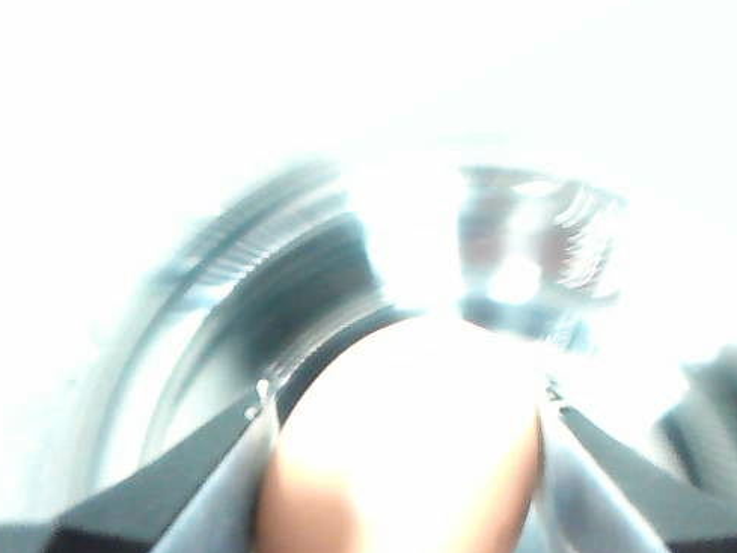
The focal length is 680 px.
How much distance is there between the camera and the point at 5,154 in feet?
1.348

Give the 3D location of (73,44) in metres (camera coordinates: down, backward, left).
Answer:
(-0.148, -0.443, 0.188)

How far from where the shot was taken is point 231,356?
0.225 metres

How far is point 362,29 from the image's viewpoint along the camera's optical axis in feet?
1.448

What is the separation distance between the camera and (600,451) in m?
0.105

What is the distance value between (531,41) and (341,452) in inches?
14.60

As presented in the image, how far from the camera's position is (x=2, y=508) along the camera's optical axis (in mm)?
323

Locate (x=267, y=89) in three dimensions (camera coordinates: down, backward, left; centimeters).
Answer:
(-11.6, -42.2, 6.2)

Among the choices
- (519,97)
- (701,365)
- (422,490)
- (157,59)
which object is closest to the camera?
(422,490)

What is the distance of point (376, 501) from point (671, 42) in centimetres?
38.3

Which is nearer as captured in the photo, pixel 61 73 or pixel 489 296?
pixel 489 296

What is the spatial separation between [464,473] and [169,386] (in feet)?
0.416

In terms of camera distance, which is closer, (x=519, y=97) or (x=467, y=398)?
(x=467, y=398)

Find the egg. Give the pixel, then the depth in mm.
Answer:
(406,466), 105 mm

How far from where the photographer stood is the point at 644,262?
241 mm

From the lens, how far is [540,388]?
0.132 meters

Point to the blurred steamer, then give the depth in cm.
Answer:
(207, 287), 21.4 cm

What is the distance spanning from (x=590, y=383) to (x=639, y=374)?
0.018 m

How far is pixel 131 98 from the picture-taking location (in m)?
0.421
